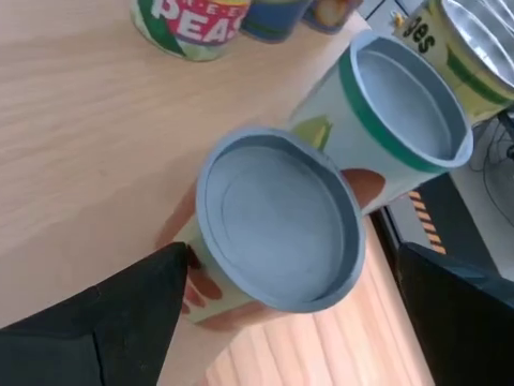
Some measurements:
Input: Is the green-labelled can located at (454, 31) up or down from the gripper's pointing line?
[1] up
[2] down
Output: 1
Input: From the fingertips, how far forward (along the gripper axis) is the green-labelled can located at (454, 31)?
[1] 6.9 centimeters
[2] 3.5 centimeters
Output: 1
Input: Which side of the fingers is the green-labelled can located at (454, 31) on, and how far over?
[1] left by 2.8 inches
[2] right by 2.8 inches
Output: 2
